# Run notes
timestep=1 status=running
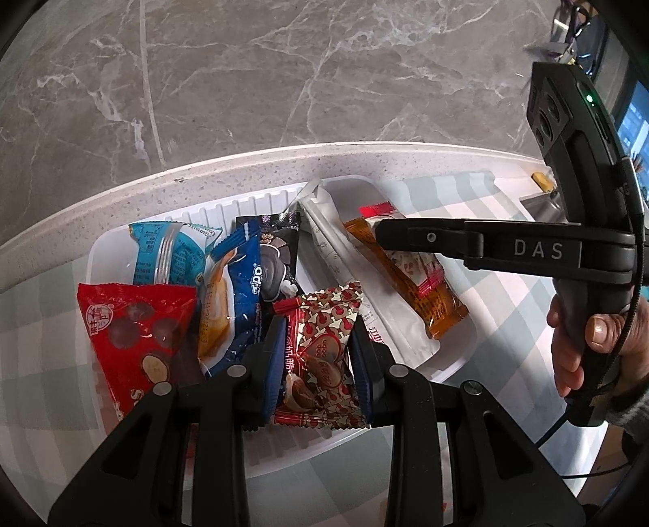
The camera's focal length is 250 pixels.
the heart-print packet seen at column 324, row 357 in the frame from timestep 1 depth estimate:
11.1 cm
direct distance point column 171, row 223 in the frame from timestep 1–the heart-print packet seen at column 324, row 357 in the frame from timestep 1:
16.2 cm
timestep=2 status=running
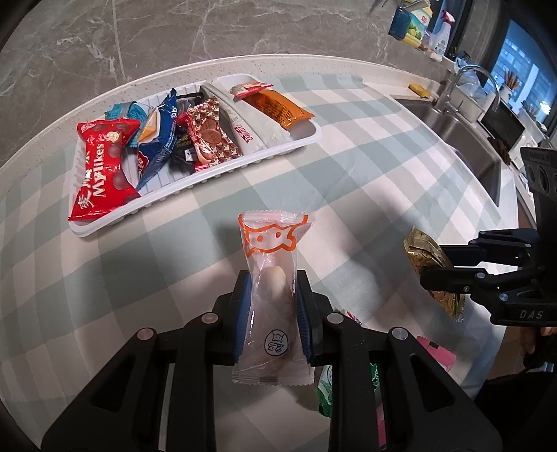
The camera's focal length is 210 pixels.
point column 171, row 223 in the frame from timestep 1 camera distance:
18.1 cm
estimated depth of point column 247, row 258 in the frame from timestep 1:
18.1 cm
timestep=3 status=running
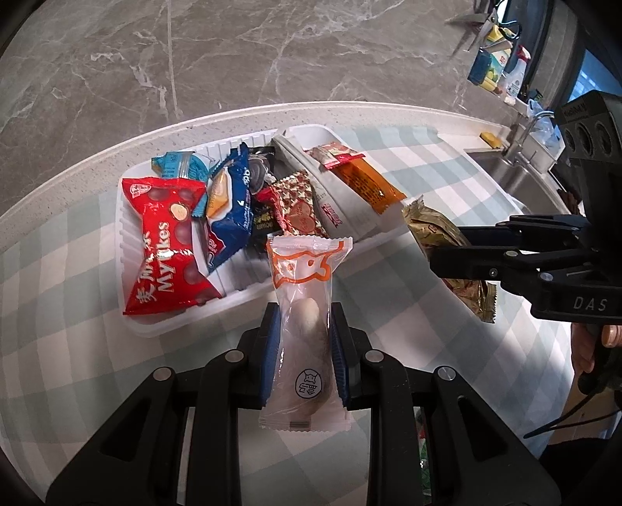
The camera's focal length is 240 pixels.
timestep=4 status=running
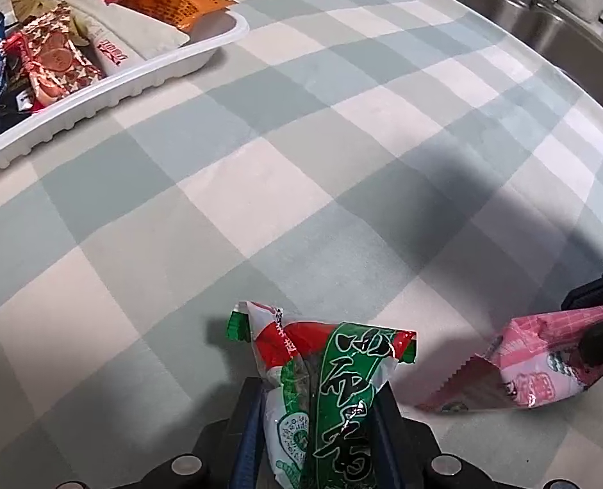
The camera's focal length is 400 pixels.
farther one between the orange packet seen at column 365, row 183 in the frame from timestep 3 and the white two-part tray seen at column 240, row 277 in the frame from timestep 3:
the orange packet
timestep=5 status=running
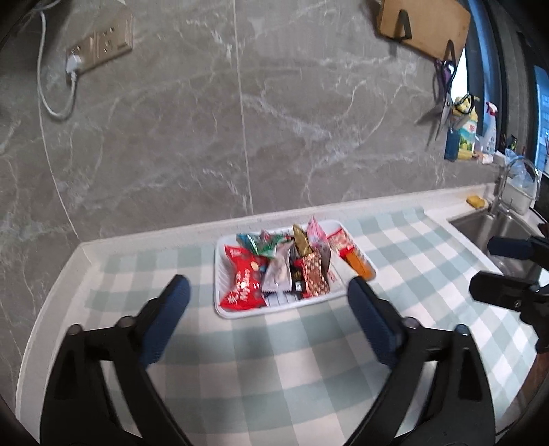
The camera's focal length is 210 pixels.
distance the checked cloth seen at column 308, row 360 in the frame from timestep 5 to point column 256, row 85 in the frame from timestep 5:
50.1 cm
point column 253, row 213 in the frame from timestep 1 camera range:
24.4 cm
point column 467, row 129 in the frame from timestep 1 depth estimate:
31.7 cm
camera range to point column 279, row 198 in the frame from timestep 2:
23.3 cm
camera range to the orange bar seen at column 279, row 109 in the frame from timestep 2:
25.7 cm
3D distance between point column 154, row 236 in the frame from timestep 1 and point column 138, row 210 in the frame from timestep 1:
6.5 cm
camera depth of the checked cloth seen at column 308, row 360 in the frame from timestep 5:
28.1 cm
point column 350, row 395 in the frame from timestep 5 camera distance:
21.7 cm
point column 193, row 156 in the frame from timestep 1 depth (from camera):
19.8 cm
